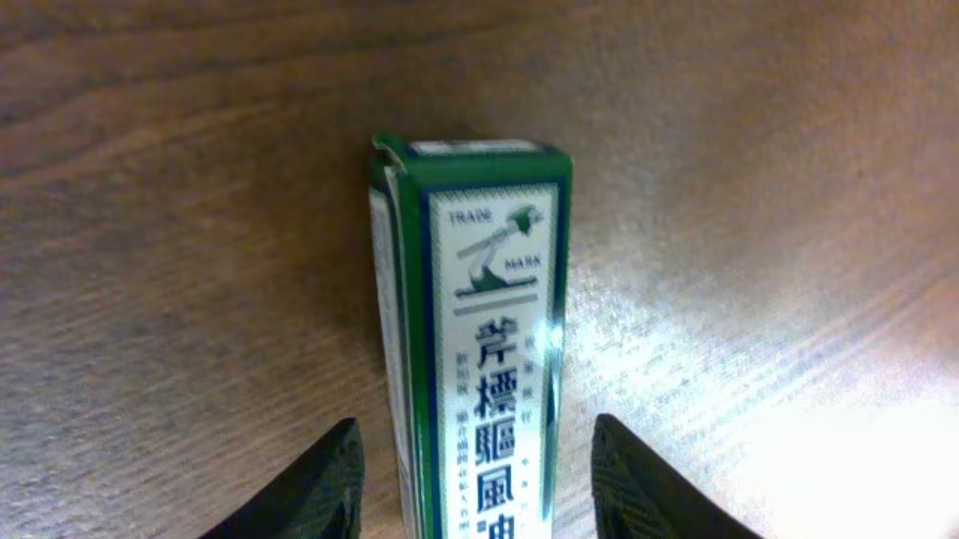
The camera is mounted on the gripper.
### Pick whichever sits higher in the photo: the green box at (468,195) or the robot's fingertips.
the green box at (468,195)

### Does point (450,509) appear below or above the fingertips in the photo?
below

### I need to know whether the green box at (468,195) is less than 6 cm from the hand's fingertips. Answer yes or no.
yes

